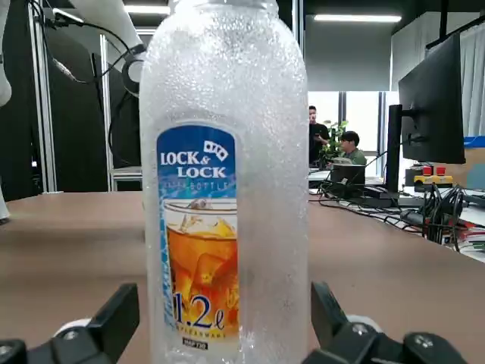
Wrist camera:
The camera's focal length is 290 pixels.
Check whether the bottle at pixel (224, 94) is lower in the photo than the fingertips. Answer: No.
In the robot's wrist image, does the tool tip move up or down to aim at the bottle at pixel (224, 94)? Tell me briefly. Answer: Up, as the camera sees it.
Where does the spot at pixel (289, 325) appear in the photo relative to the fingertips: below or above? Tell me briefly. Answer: In the photo, the spot at pixel (289, 325) is below the fingertips.
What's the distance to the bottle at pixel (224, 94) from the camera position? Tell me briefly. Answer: Around 121 mm.
